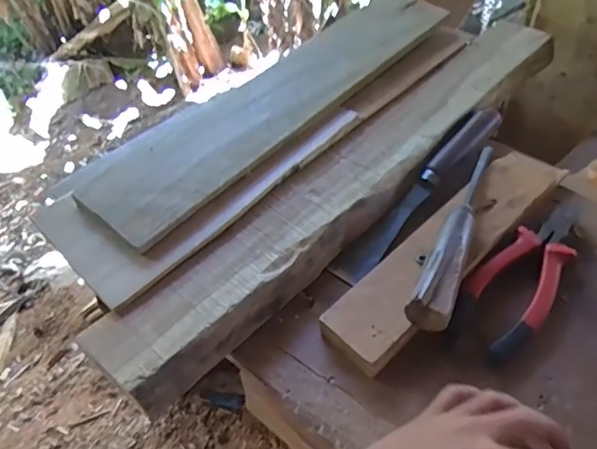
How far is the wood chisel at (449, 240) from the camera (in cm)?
45.1
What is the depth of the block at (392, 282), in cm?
46.3
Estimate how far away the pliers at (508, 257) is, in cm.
45.1
